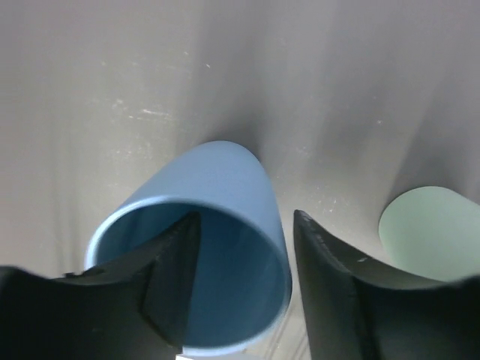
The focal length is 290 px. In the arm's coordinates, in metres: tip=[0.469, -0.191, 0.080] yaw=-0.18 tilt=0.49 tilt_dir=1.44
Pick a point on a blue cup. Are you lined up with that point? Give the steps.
Blue cup: pixel (217, 187)
Going straight down, the gripper lands at: (249, 176)
Error right in the picture ≈ -0.009 m
Error up in the picture ≈ 0.032 m (measured in the arm's xy plane; from this camera angle, the point appears below the landing spot)
Picture right, in the arm's axes = (cos(yaw), sin(yaw)) = (cos(-0.18), sin(-0.18)) = (0.984, -0.179)
Picture up, in the arm's axes = (-sin(yaw), cos(yaw)) = (0.179, 0.984)
Move = error right × picture right + error up × picture up = -0.009 × (0.984, -0.179) + 0.032 × (0.179, 0.984) = (-0.003, 0.033) m
Goal = tip + move = (0.469, -0.191) + (-0.003, 0.033) = (0.466, -0.158) m
Length of the move = √((-0.003)² + 0.033²) = 0.033 m
Lined up (within 0.02 m)? 0.033 ≥ 0.02, so no
